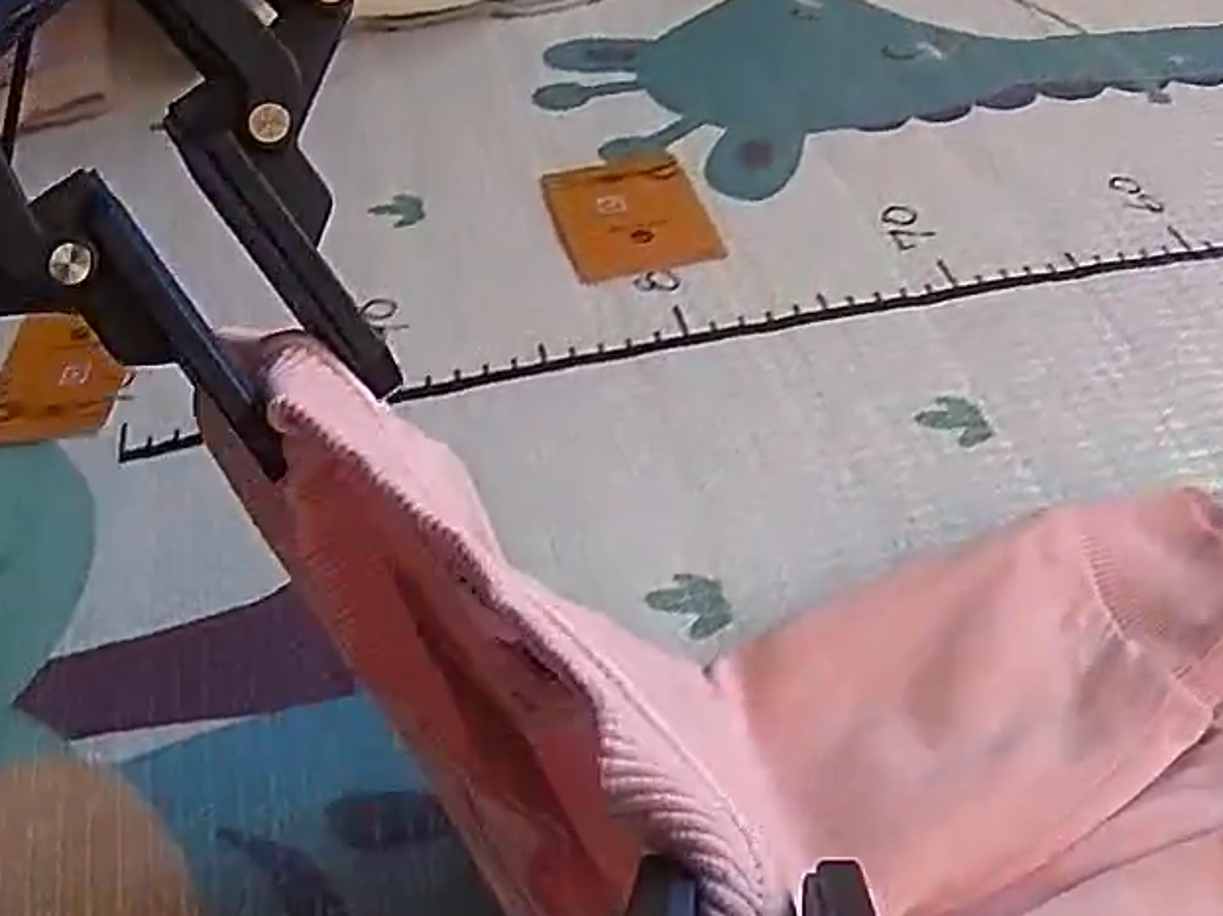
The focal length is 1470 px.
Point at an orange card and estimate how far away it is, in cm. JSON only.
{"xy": [626, 219], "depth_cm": 55.8}
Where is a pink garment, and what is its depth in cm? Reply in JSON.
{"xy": [1084, 744], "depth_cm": 34.6}
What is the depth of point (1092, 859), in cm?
32.8
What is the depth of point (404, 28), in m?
0.697
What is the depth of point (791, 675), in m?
0.356
